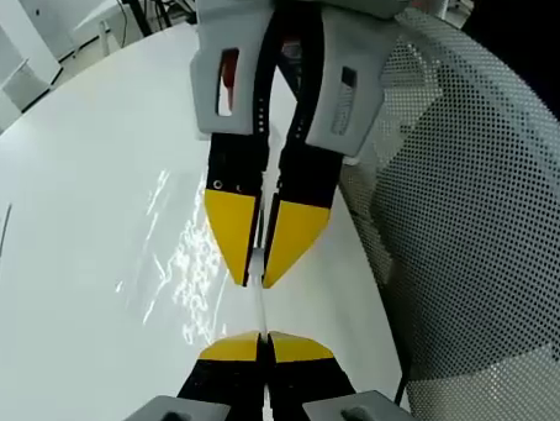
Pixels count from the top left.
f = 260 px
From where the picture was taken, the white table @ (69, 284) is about 9.1 in away.
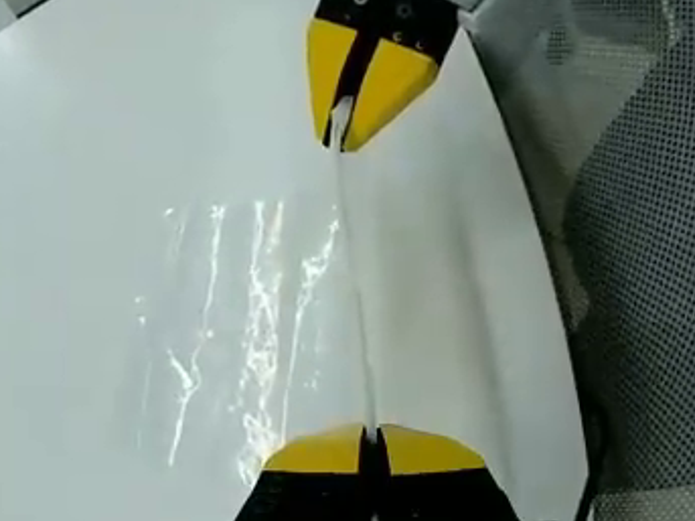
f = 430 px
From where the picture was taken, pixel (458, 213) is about 9.8 in away.
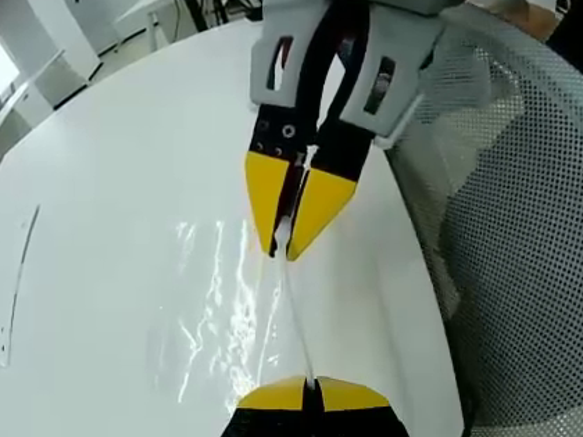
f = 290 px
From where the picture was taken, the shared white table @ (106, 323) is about 10.0 in away.
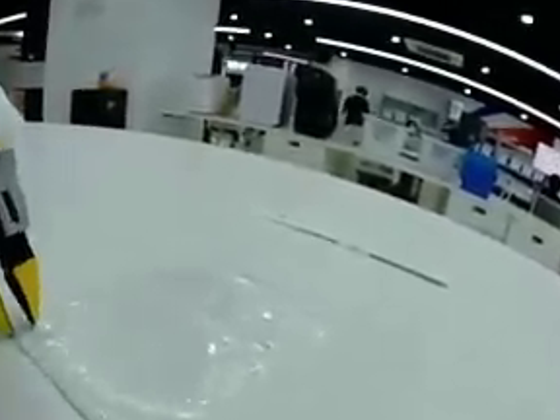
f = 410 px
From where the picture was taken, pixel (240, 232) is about 21.9 in away.
